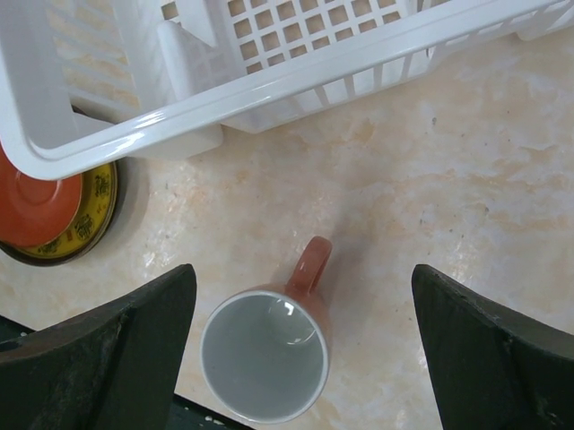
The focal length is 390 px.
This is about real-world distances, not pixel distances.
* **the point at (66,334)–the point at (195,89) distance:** 19.4 centimetres
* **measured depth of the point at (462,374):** 9.7 centimetres
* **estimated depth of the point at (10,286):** 40.0 centimetres
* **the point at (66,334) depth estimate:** 8.3 centimetres
